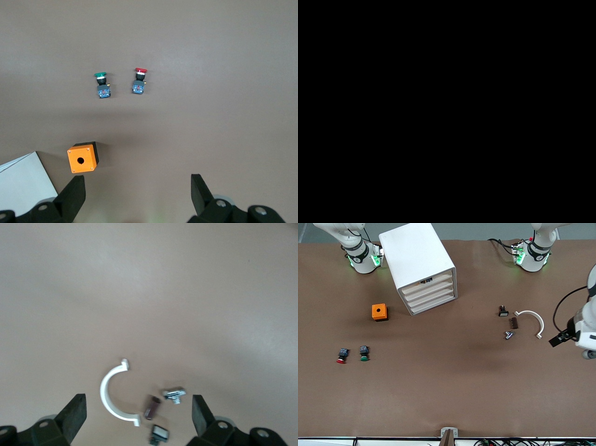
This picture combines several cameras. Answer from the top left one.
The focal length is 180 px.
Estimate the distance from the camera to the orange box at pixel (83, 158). approx. 58.8 centimeters
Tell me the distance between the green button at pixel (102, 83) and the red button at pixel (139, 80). approx. 11.9 centimeters
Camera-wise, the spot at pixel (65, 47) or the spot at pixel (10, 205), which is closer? the spot at pixel (10, 205)
